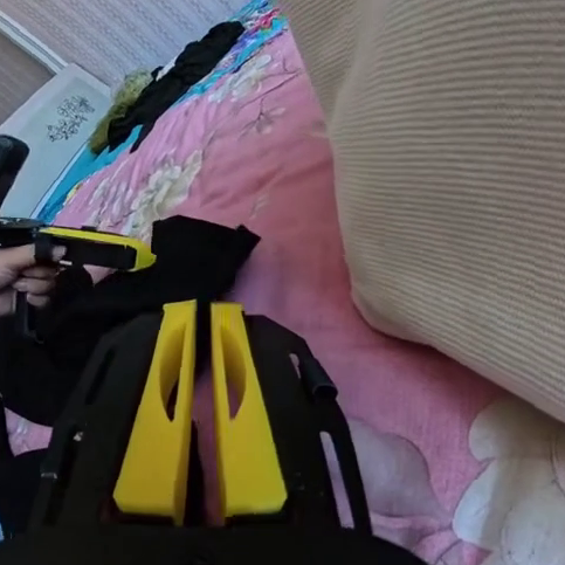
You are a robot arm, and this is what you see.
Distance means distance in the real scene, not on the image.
The direct distance between the point at 308,256 and the point at 405,121 works out to 5 inches.
The direct distance between the point at 402,159 and the point at 433,290 works out to 2 inches.
The direct distance between the point at 474,482 and the point at 23,404 works out to 19 inches.
